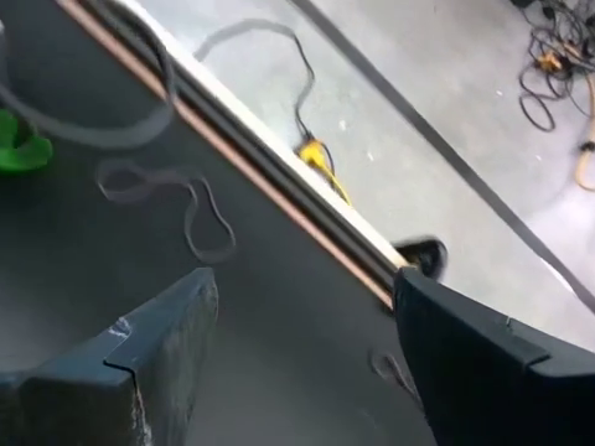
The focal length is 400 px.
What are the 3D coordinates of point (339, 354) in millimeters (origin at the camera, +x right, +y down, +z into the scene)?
(37, 118, 364)

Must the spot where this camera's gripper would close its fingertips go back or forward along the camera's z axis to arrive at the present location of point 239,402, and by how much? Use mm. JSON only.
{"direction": "forward", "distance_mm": 209}

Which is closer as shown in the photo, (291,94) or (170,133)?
(170,133)

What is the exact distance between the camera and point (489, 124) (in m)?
1.852

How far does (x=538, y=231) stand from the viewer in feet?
5.911

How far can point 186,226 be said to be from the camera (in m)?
0.335

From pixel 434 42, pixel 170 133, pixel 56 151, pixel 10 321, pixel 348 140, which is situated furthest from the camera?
pixel 434 42

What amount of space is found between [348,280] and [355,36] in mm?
1521

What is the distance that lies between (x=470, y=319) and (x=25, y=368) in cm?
30.1

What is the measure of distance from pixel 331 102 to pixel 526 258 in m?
1.041

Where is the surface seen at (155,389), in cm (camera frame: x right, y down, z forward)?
(-2.3, 2.7, 6.3)

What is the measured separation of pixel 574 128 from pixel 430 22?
92.8cm

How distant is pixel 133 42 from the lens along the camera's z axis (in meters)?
0.343

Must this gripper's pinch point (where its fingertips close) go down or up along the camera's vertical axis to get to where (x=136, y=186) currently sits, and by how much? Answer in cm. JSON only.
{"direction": "up", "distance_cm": 4.9}

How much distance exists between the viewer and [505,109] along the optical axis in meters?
1.922

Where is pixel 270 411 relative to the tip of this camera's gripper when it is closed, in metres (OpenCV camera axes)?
(-0.026, 0.136, 0.218)

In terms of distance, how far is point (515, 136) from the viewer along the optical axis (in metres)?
1.898

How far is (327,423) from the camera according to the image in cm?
34.5

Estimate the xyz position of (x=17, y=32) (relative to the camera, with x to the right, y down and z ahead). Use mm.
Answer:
(-231, -157, 317)

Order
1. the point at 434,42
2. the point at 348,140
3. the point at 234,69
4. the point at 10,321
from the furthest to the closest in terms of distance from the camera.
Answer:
the point at 434,42 > the point at 348,140 > the point at 234,69 > the point at 10,321

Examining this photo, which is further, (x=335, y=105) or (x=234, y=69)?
(x=335, y=105)

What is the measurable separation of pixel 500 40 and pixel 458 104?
545 mm

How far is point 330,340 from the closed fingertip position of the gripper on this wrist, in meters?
0.270

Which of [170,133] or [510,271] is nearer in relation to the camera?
[170,133]

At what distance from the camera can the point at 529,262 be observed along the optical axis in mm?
1732

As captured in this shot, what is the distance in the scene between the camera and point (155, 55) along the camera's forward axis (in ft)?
1.133

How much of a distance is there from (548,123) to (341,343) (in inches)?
83.34
